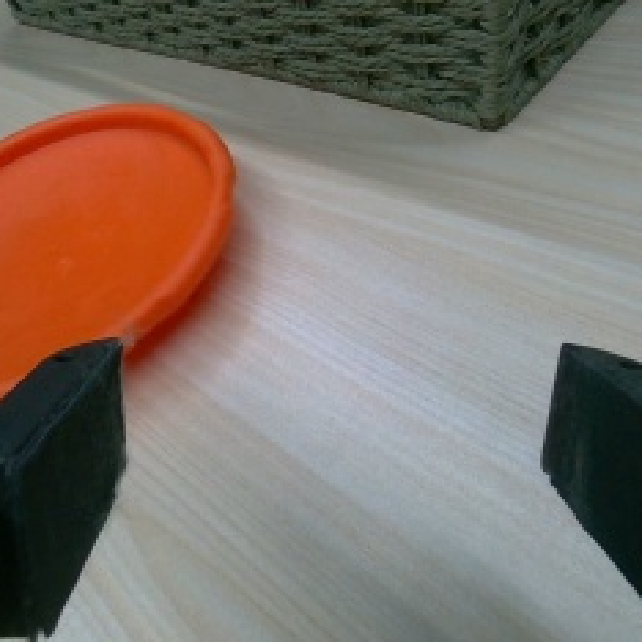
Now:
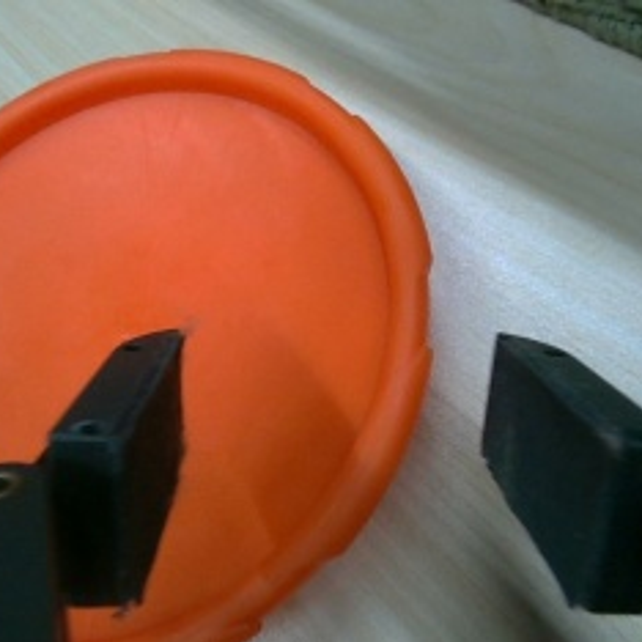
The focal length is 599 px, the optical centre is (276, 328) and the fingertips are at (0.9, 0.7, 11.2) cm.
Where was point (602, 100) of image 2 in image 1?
[343, 120]
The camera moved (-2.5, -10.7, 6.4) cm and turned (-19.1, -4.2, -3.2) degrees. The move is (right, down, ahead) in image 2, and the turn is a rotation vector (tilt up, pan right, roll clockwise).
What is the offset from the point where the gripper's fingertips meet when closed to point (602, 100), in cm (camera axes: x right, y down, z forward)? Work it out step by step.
Same point in image 1: (343, 120)
Lens distortion: small
Corrected for the turn = (343, 120) rotated by (19.1, 4.2, 3.2) degrees = (427, -142)
Disparity in y = -142 - 100 = -242 px
Pixels from centre = -142 - 328 = -470 px
Depth = (focal length * move down - pixels from centre * move ahead) / disparity = (599 * (-10.7) - (-470) * 6.4) / (-242) = (-6409.3 - (-3008)) / (-242) = -3401.3 / (-242) = 14.1 cm
Right of the camera = (x - centre x) * depth / focal length = (602 - 276) * 14.1 / 599 = 7.7 cm
Down from the camera = (y - centre y) * depth / focal length = (100 - 328) * 14.1 / 599 = -5.4 cm
From the fingertips = (right, down, depth) - fingertips = (7.7, -5.4, 14.1) - (0.9, 0.7, 11.2) = (6.8, -6.1, 2.9) cm
If I closed now, would that point be between the fingertips? no
